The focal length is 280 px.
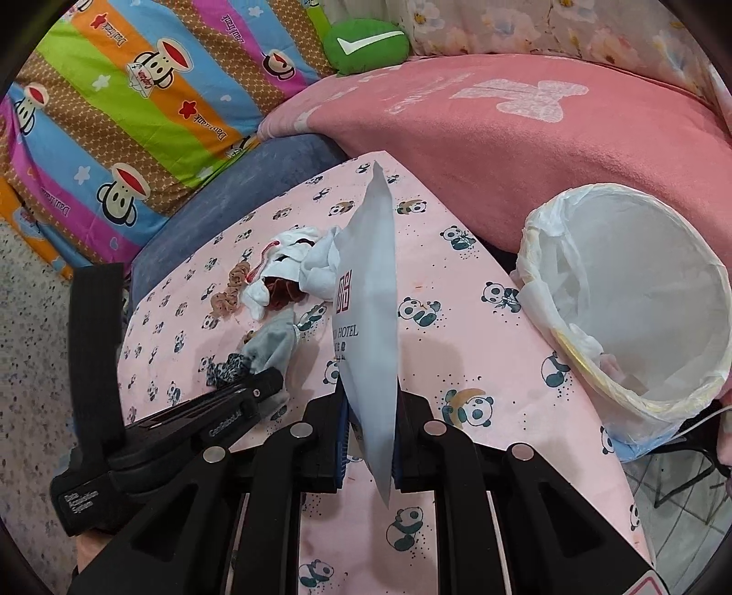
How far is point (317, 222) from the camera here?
0.357 meters

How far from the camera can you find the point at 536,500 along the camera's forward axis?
0.046 meters

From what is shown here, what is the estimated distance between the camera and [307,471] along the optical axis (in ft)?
0.208

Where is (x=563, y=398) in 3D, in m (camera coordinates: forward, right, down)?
(0.145, 0.126, 0.059)

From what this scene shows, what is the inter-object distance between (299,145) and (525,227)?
2.183ft

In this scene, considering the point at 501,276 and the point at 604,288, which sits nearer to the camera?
the point at 501,276

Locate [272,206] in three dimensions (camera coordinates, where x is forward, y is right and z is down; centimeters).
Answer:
(44.6, -16.3, -17.4)

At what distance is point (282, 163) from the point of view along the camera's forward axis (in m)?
0.643

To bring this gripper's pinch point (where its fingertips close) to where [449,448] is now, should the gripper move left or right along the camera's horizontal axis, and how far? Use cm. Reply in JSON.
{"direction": "right", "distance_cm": 2.1}

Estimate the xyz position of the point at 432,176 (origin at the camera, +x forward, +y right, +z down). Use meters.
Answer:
(0.470, 0.118, -0.240)

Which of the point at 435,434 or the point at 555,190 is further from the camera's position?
the point at 555,190

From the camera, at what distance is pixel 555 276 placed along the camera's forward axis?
0.865ft

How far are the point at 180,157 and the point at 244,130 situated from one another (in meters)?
0.261

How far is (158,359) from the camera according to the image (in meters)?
0.336

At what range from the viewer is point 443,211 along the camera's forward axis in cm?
28.4

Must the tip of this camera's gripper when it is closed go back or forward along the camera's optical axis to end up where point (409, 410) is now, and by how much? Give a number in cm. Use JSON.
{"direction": "back", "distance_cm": 4.5}

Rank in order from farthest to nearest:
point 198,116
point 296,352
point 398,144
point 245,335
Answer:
point 198,116 → point 398,144 → point 245,335 → point 296,352

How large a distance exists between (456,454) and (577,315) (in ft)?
1.356

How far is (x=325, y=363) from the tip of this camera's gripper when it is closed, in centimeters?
10.9

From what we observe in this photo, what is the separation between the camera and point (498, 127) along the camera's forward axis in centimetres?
29.8

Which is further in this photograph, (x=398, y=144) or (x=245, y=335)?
(x=398, y=144)

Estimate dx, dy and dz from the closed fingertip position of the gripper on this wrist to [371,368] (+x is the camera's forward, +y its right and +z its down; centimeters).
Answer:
(-4.5, 0.0, -1.9)

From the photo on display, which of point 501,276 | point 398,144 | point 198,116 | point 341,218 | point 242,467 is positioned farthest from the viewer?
point 198,116

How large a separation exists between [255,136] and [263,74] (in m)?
0.256

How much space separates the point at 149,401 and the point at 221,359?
0.549 feet

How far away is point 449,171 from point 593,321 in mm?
339

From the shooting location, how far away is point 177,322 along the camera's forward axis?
1.201 ft
